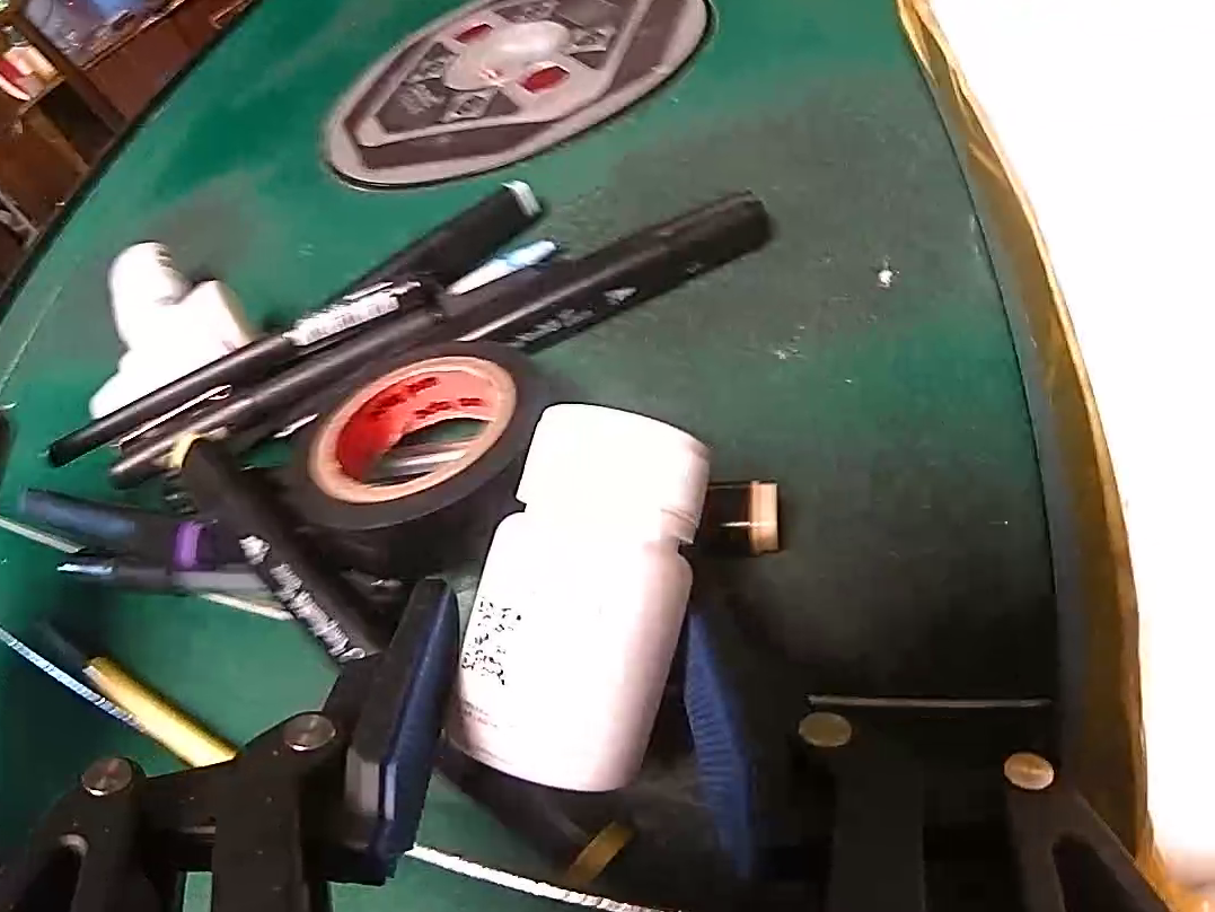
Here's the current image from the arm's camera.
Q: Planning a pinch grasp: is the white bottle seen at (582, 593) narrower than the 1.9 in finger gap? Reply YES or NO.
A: YES
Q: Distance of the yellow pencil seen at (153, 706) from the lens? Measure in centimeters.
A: Around 15.2 cm.
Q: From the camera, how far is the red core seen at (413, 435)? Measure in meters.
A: 0.174 m from the camera.
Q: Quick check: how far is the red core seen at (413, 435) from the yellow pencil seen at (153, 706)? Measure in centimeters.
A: Around 10.6 cm.
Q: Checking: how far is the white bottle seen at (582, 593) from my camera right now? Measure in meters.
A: Around 0.096 m.
